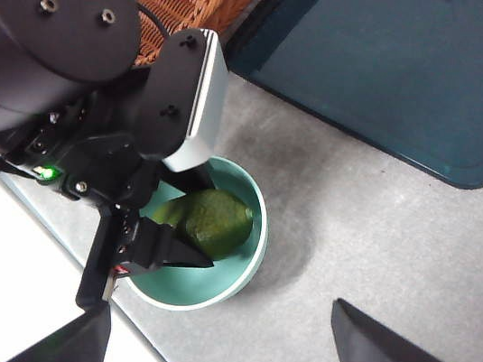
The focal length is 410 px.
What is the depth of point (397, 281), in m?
0.290
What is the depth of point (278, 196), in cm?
34.3
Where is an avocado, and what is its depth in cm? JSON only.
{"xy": [212, 221], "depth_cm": 27.7}
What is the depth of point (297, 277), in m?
0.315
